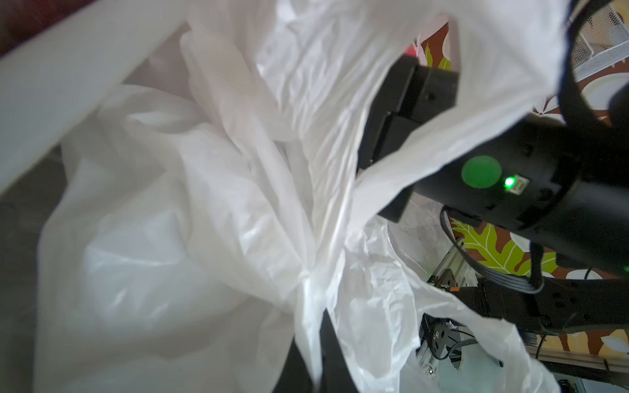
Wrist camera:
Query: Work out how far the spot at pixel (x=134, y=215) is from the camera's viewpoint. Measure in millimeters. A rough figure will do.
Result: 77
Query: How far into the scene is the spot at pixel (x=568, y=193), counting from the camera, in millimeters? A rough figure will do.
Result: 92
Query: How far is the spot at pixel (x=298, y=356) from me, looking through this camera, in millimeters? A rough figure will do.
Result: 67
Query: Guess how far the spot at pixel (x=432, y=337) is from the lens. Measure in millimeters. A rough figure will do.
Result: 353
Query: Give the depth of the spot at pixel (x=315, y=68) relative to the camera. Measure in millimeters. A rough figure will do.
Result: 58
Query: The spot at pixel (x=298, y=356) and the spot at pixel (x=568, y=193): distance, in millimeters? A rough figure will do.
Result: 123
Query: Tell me the distance from the camera to the spot at pixel (x=438, y=266). Measure in millimeters. A rough figure will do.
Result: 478
Query: How far apart are the spot at pixel (x=432, y=337) and the spot at pixel (x=438, y=266) in real space, point to point, in millimeters? A rough figure will do.
Result: 164
